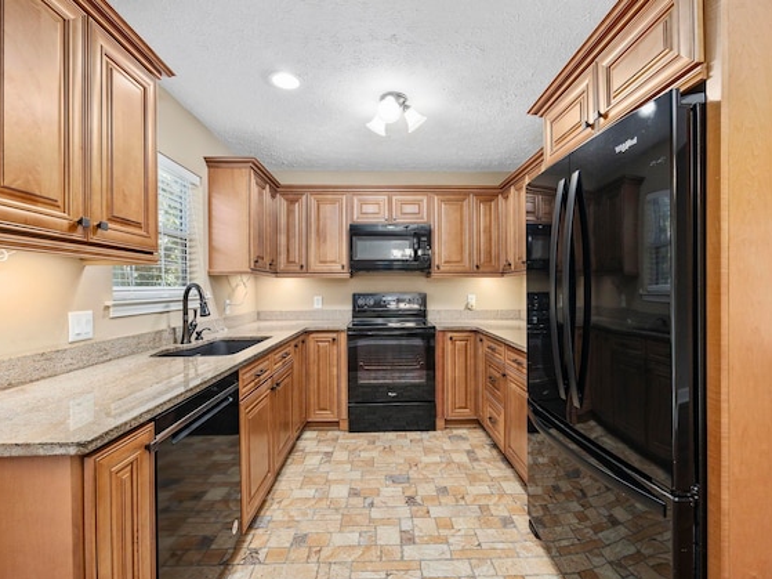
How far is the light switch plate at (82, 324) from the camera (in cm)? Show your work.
Edges: (80, 310), (80, 341)
Real size ≈ 13.7 cm
Size in pixels = 341 - 310 = 31 px
Focal length ≈ 360 px
Distance from the camera = focal length × real size / size in pixels = 360 × 13.7 / 31 = 159.1 cm
